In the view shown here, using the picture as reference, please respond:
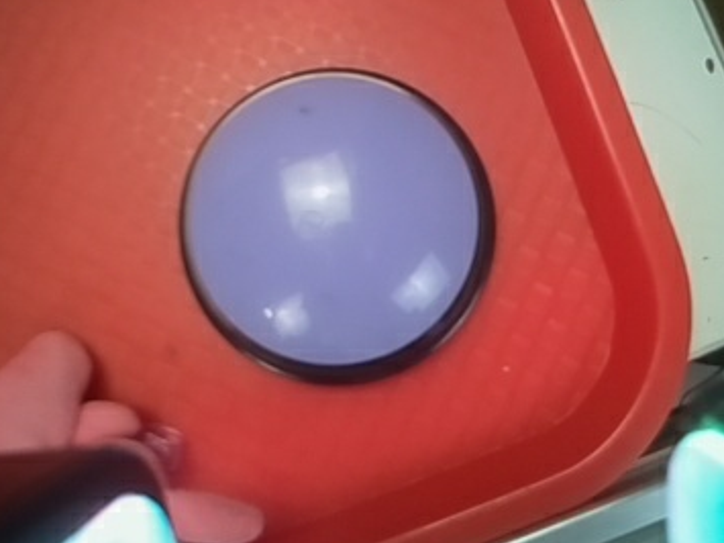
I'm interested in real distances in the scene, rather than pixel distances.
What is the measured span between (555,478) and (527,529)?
0.64 inches

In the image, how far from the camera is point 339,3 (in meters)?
0.20

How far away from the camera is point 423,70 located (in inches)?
7.73

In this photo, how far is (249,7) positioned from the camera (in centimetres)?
19.9

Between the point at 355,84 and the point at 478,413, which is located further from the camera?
the point at 478,413

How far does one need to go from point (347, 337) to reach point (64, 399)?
76 millimetres

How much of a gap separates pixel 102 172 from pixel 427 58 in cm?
10.0

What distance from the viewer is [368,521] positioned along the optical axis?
0.623 feet

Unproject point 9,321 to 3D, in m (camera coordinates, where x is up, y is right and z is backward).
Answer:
(-0.014, -0.102, -0.199)

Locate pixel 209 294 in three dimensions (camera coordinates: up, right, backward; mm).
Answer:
(-6, -36, -163)

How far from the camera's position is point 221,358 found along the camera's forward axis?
0.645ft

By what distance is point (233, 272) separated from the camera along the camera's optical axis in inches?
6.36

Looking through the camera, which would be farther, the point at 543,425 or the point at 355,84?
the point at 543,425

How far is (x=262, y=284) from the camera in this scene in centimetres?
16.1

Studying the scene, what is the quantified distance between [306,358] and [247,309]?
18 mm

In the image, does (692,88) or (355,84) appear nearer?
(355,84)

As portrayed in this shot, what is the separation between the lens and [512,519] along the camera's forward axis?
179mm

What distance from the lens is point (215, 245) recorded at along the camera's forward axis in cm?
16.2

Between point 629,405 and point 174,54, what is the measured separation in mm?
164

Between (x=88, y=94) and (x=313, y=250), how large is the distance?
0.09 metres

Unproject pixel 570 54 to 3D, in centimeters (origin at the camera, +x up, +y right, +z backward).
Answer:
(6.0, 5.7, -17.9)
